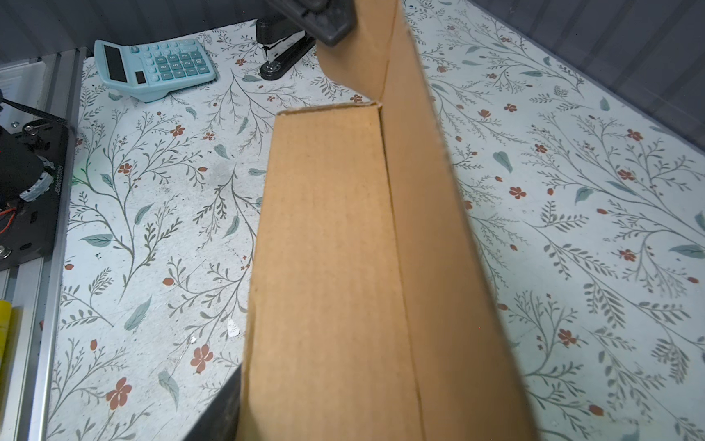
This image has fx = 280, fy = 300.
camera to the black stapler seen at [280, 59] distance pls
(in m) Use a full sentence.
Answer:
The distance from the camera to the black stapler seen at [280, 59] is 0.426m.
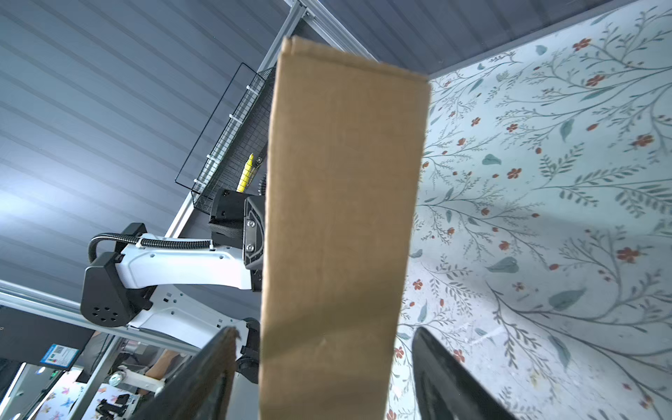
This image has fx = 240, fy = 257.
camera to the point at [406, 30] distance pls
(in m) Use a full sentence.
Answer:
The distance from the camera to the point at [406, 30] is 0.591m.
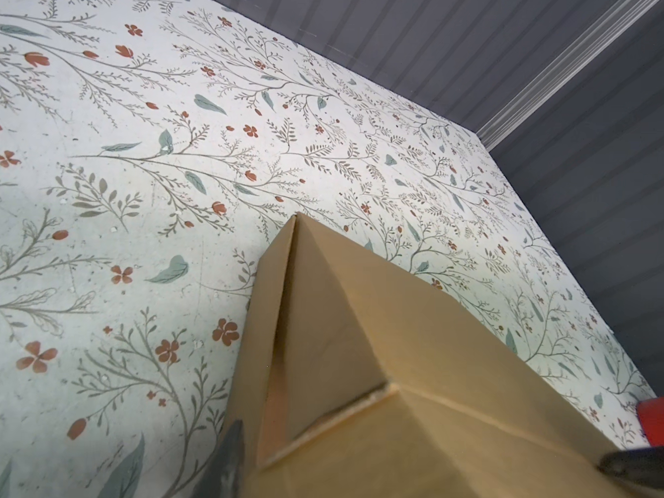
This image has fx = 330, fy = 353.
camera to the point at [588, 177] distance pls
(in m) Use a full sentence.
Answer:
The distance from the camera to the point at [588, 177] is 0.717m.
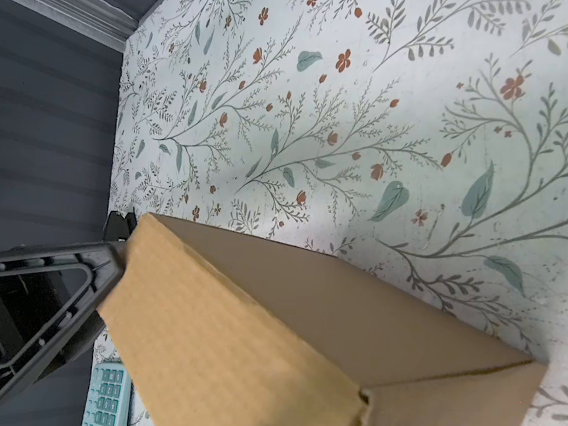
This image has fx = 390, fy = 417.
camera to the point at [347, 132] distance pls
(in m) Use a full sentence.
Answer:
The distance from the camera to the point at [347, 132] is 0.312m.
